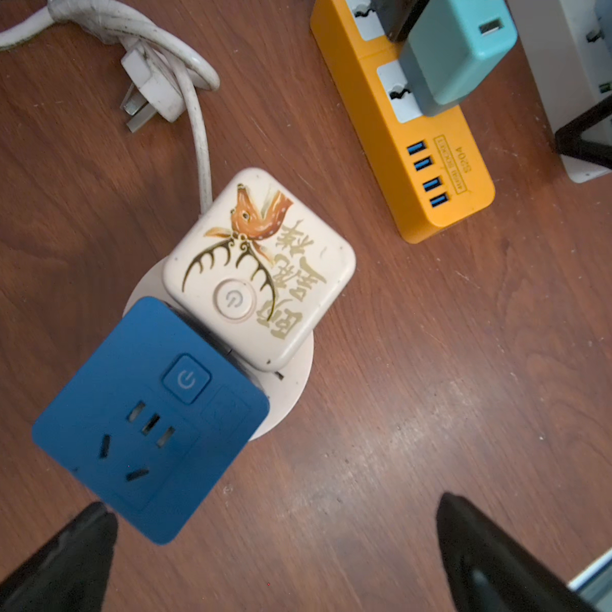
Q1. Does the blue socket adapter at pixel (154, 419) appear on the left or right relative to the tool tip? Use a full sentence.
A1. With the gripper as reference, the blue socket adapter at pixel (154, 419) sits to the left.

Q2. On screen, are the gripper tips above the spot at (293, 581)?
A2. Yes.

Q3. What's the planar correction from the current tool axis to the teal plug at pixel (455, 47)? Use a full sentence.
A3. Aligning the claw with the teal plug at pixel (455, 47) in the tool frame takes 0.082 m right and 0.119 m up.

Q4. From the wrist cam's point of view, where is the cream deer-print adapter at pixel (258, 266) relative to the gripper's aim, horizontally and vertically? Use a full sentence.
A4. To center the cream deer-print adapter at pixel (258, 266) on the tool axis, the gripper moves 0.009 m left and 0.045 m up.

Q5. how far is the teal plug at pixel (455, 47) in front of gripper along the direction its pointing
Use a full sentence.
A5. The teal plug at pixel (455, 47) lies ahead of the gripper tips, along the gripper axis, by 0.135 m.

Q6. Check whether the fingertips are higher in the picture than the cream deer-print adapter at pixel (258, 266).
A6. No.

